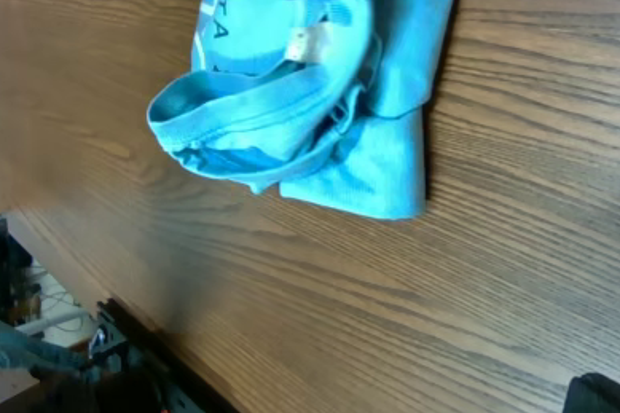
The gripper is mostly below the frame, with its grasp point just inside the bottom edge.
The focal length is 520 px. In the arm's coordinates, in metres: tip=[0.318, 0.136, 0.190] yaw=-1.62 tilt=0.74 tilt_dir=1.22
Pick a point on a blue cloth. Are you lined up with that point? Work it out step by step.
Blue cloth: at (263, 121)
Where the gripper would land, going straight down: (611, 213)
Error right in the image ≈ -0.157 m
Error up in the image ≈ 0.039 m
Image right, in the arm's axes = (cos(yaw), sin(yaw)) = (cos(-1.62), sin(-1.62)) = (-0.049, -0.999)
Image up, in the arm's axes = (-sin(yaw), cos(yaw)) = (0.999, -0.049)
Move = error right * image right + error up * image up = -0.157 * (-0.049, -0.999) + 0.039 * (0.999, -0.049) = (0.047, 0.155) m
New position = tip + move = (0.318, 0.136) + (0.047, 0.155) = (0.365, 0.291) m
Distance to move = sqrt(0.047^2 + 0.155^2) = 0.162 m
Lined up (within 0.02 m)? 0.162 >= 0.02, so no
